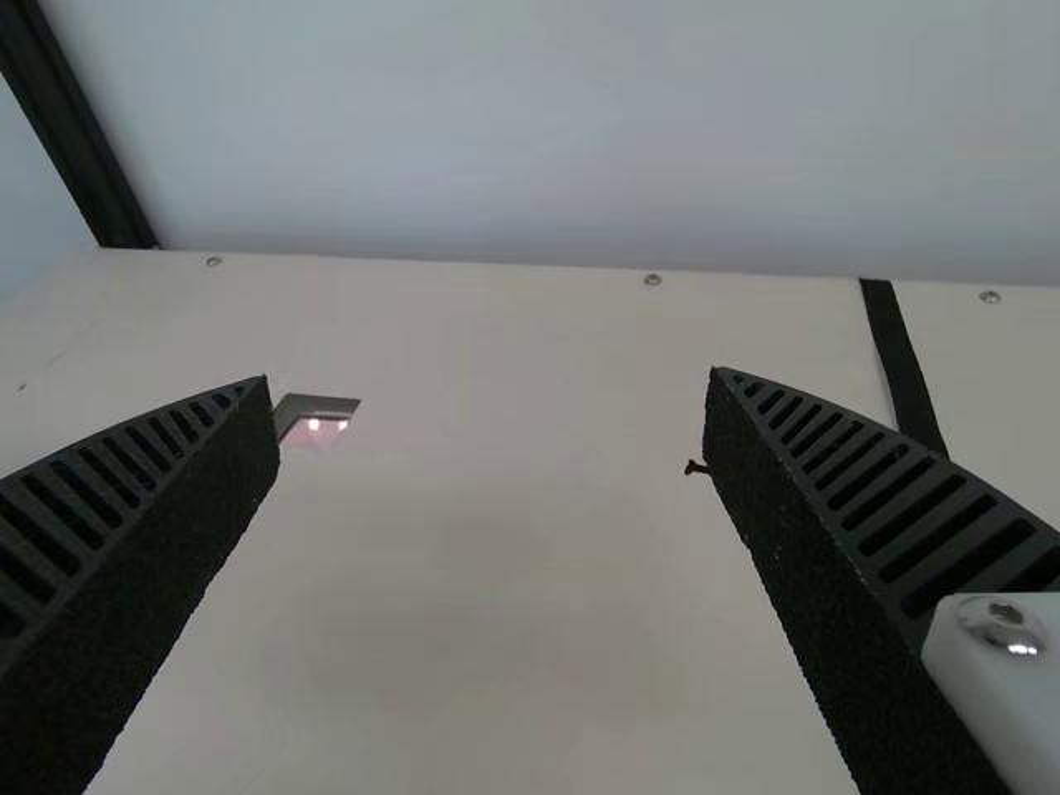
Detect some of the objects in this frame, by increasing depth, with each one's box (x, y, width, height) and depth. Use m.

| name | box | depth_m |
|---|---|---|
| small black object | [0, 378, 278, 417] | 0.077 |
| small black object | [704, 368, 356, 427] | 0.079 |
| black strap | [860, 280, 87, 175] | 0.413 |

